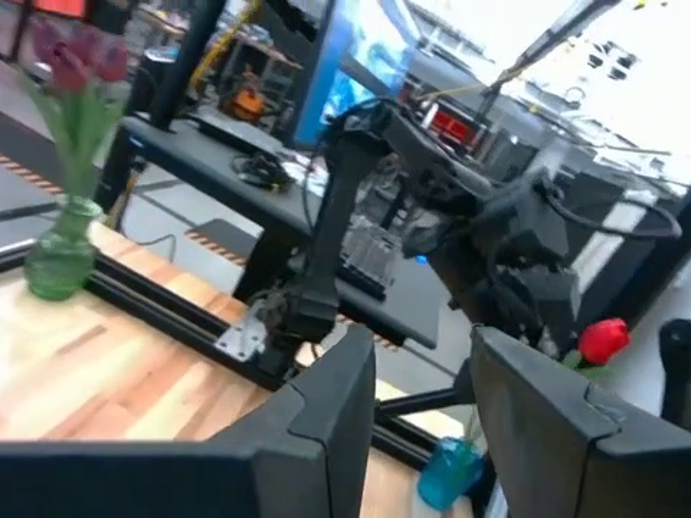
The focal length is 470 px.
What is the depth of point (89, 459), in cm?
3.5
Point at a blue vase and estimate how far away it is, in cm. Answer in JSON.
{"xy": [452, 472], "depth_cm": 64.5}
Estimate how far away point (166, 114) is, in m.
0.978
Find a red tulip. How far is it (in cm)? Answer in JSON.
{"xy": [602, 340], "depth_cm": 42.2}
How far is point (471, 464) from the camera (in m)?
0.645
